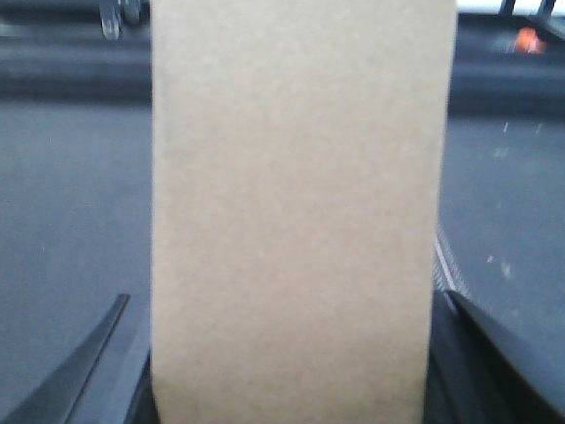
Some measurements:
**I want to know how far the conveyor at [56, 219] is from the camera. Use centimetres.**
That's 58.4 cm.

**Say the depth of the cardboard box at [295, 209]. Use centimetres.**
Around 8.1 cm.

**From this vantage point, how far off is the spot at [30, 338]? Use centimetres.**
43.7 cm from the camera.

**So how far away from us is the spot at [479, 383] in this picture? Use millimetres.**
The spot at [479, 383] sits about 81 mm away.

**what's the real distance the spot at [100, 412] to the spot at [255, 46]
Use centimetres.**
Best guess: 6.0 cm.

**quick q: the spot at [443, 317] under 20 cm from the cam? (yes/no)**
Yes

